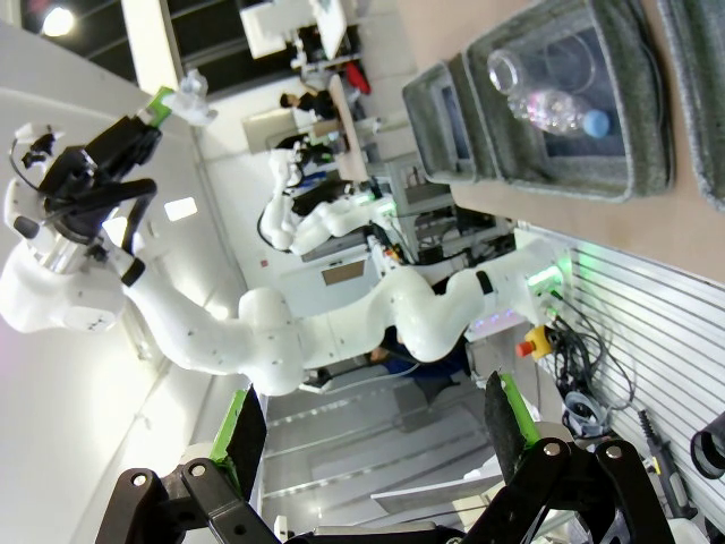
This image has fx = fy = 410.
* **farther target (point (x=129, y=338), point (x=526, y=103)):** point (x=129, y=338)
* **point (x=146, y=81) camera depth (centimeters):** 512
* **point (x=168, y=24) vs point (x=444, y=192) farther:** point (x=168, y=24)
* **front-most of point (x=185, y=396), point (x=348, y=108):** point (x=348, y=108)
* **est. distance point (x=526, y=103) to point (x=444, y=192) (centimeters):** 205
